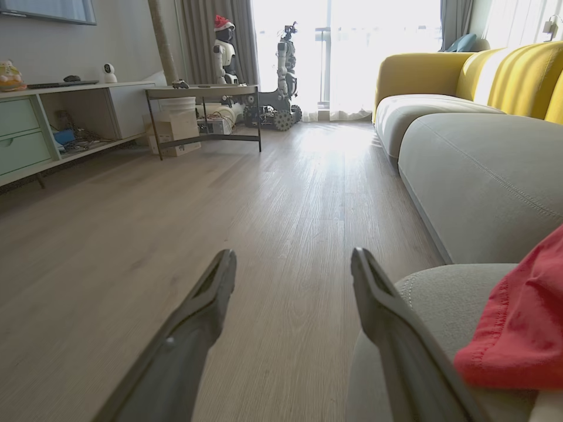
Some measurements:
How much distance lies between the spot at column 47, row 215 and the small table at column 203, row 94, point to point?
114.9 centimeters.
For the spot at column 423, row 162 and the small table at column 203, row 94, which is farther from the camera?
The small table at column 203, row 94.
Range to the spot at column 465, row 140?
82.0 centimeters.
